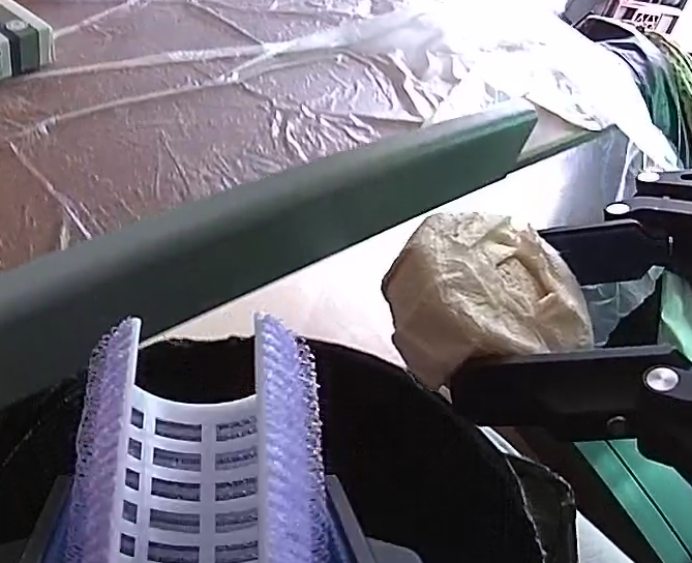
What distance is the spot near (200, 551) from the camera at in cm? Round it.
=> 9 cm
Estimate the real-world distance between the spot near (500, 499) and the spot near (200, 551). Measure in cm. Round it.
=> 21 cm
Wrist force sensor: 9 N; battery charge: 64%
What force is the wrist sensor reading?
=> 9 N
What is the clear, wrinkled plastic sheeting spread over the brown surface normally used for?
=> It is normally used to cover and protect a surface from dirt or spills.
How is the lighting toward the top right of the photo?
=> It is very bright there, with some areas washed out to white.
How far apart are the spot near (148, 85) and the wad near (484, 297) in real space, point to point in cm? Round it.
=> 15 cm
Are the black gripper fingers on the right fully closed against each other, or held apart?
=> They are held apart, with a crumpled beige object between them.
